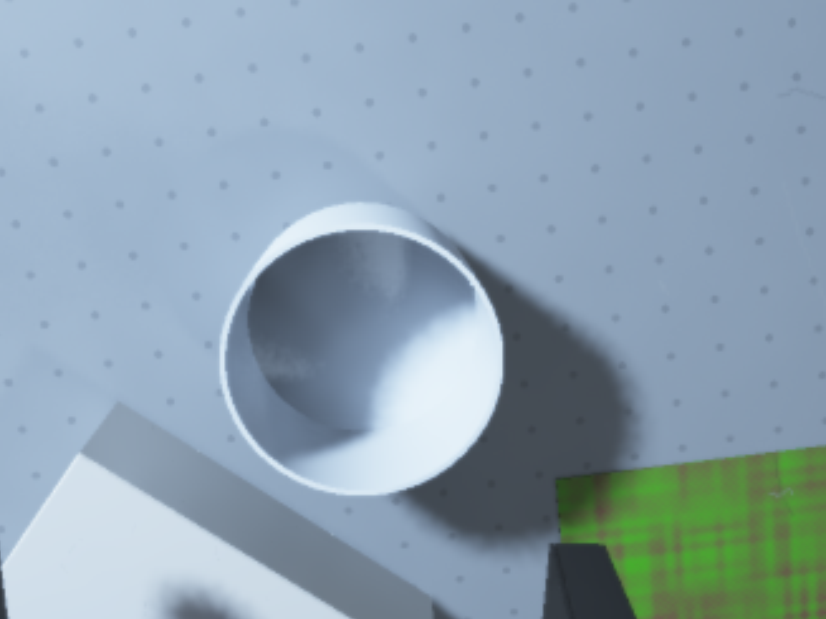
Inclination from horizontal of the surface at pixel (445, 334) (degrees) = 0
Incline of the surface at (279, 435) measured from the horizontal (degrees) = 89
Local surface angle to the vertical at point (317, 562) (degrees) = 0
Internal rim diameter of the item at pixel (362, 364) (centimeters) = 5.6
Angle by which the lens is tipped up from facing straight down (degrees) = 14
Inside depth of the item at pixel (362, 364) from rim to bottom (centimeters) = 3.4
